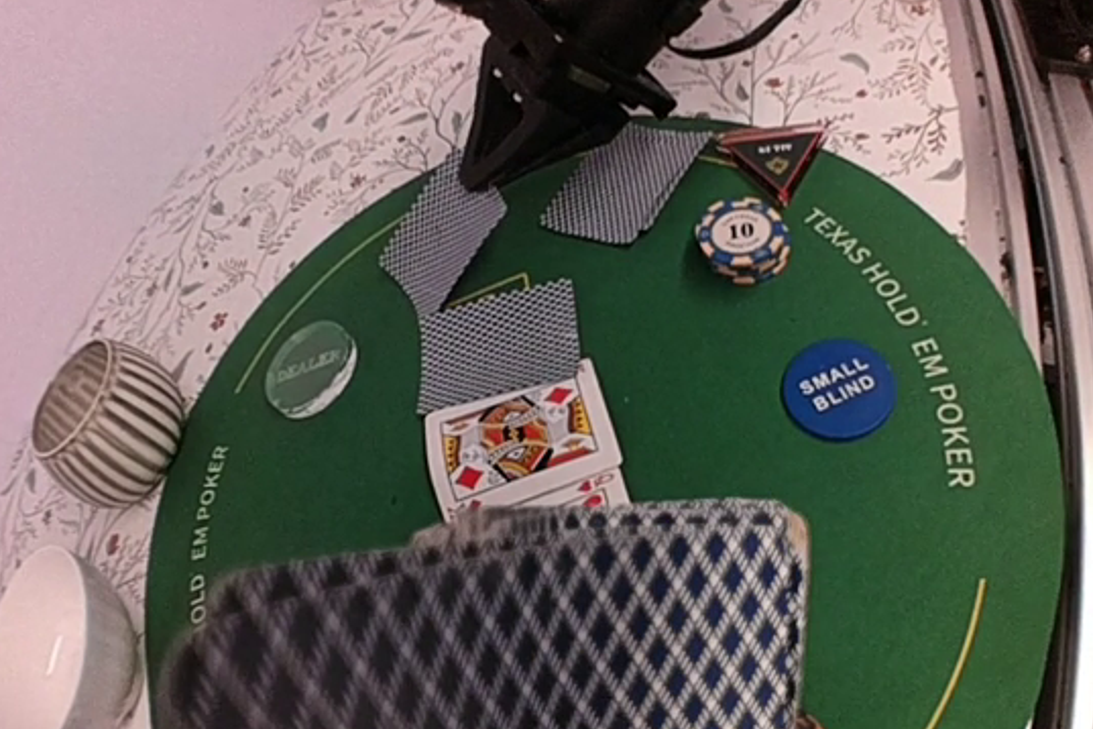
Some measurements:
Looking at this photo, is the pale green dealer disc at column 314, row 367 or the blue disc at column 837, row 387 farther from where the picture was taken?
pale green dealer disc
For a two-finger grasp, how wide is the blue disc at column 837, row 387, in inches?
1.9
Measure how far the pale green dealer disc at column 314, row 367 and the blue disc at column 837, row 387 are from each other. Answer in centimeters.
27.6
